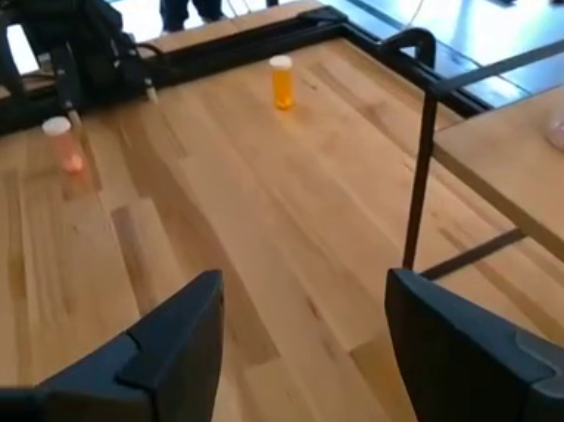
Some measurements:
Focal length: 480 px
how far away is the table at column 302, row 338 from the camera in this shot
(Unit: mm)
359mm
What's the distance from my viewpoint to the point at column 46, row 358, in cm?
36.1cm
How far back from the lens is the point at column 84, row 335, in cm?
37.3cm
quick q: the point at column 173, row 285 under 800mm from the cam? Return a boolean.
true
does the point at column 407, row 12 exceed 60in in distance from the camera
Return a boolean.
true
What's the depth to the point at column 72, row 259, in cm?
43.5cm
